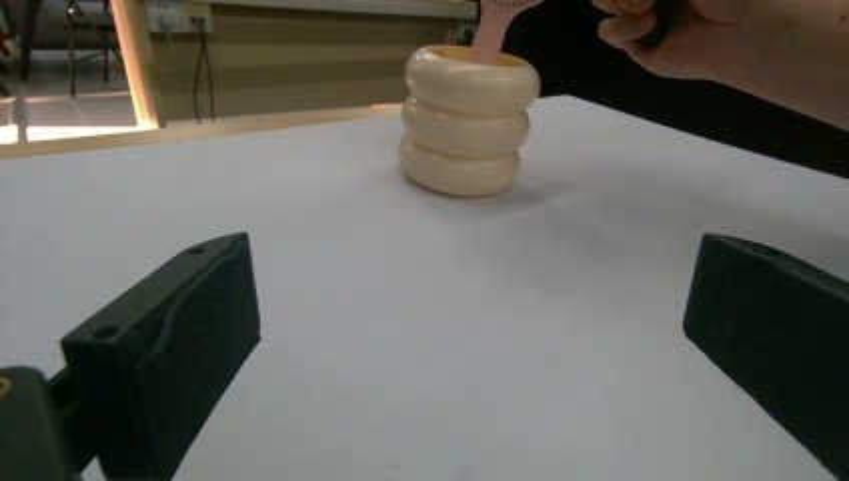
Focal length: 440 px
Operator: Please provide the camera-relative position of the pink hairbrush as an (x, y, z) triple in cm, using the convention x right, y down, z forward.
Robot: (5.4, -16.1, 32.2)
